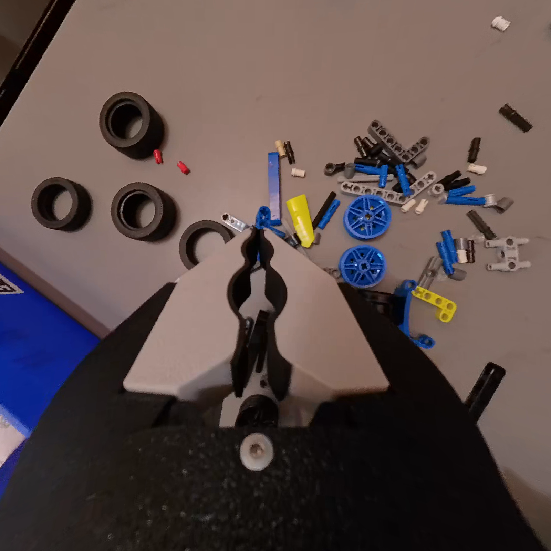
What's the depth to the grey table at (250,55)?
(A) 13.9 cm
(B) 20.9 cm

(B) 20.9 cm

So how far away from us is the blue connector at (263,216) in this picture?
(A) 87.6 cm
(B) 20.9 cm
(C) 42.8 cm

(B) 20.9 cm

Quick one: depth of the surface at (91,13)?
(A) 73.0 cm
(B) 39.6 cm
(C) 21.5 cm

(C) 21.5 cm

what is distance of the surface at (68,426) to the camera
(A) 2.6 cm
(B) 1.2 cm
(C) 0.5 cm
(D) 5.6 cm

(D) 5.6 cm

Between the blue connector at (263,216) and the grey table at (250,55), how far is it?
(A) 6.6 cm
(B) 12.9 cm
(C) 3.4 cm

(B) 12.9 cm

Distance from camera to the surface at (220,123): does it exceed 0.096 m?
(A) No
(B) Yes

(B) Yes

